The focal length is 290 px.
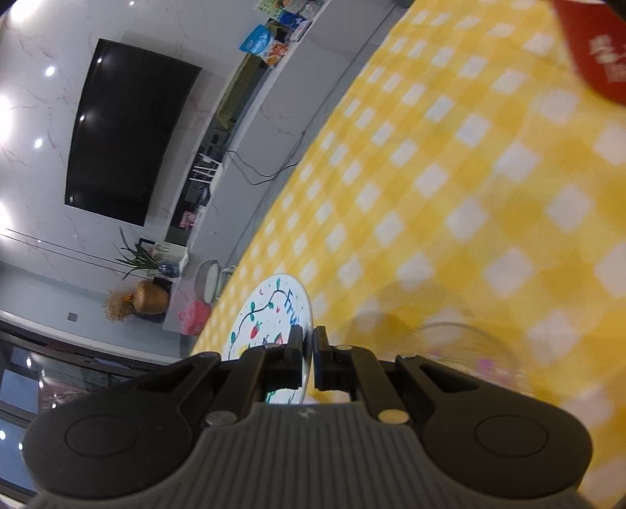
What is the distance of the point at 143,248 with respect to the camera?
2013mm

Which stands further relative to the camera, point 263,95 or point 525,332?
point 263,95

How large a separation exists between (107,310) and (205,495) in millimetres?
2761

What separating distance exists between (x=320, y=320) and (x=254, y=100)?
1552mm

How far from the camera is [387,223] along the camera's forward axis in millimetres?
267

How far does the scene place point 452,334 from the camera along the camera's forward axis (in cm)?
18.4

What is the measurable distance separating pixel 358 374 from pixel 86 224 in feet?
7.856

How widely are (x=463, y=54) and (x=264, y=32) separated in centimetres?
145.8

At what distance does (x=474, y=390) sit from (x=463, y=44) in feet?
1.080

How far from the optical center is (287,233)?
439mm

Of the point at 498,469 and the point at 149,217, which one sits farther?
the point at 149,217

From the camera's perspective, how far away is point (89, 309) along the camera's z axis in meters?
2.195

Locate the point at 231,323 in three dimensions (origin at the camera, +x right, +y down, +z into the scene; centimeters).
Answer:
(-15.1, 11.6, 55.4)

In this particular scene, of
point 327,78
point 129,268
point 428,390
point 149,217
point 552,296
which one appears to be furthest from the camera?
point 129,268

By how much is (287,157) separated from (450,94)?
4.663 feet

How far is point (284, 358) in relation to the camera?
0.322ft

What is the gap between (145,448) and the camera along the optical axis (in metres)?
0.043

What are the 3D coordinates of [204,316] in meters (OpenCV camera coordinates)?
(-0.769, 0.391, 2.065)

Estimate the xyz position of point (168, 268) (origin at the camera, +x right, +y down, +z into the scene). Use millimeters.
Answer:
(-1059, 34, 2041)

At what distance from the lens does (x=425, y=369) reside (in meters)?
0.081

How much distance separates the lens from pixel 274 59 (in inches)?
50.63

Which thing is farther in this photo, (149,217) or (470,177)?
(149,217)

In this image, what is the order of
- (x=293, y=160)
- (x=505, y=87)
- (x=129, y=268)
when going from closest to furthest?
(x=505, y=87), (x=293, y=160), (x=129, y=268)
